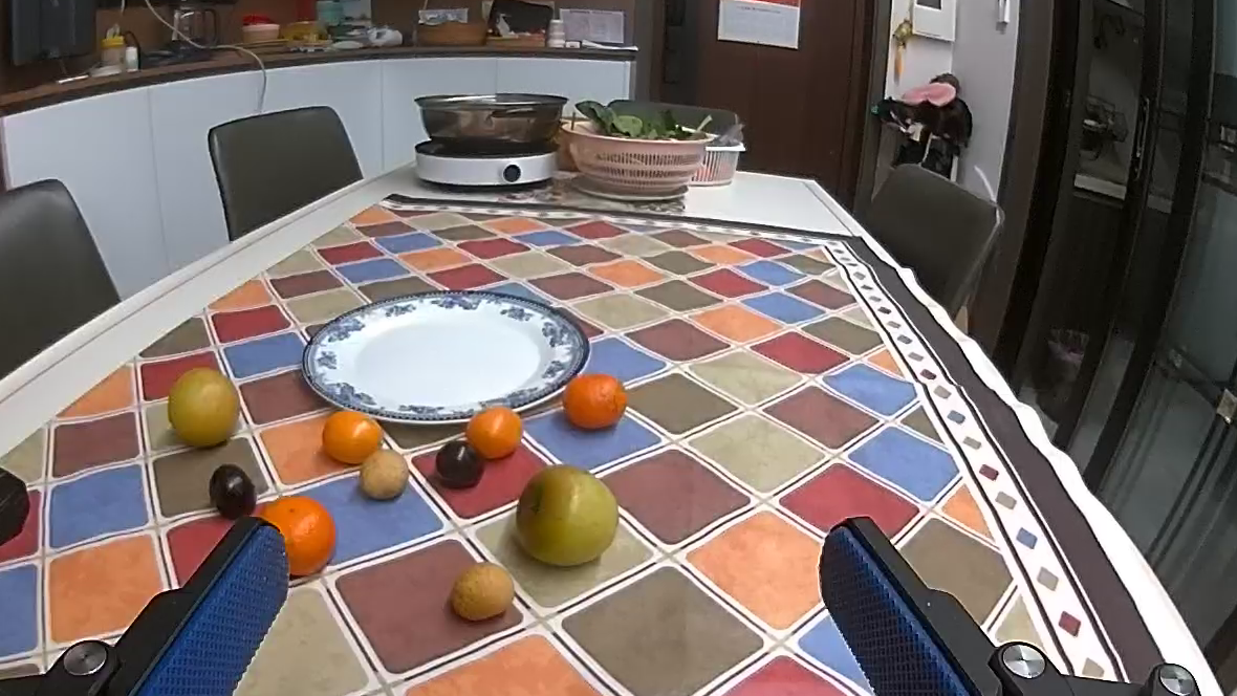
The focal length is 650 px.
Judging by the image, how wide do you think the big yellow-green fruit at (565, 513) is?
1: 4.8cm
2: 2.2cm
1
Which has more distance from the camera: the small brown fruit at (483, 588) or the blue-rimmed plate?
1: the blue-rimmed plate
2: the small brown fruit
1
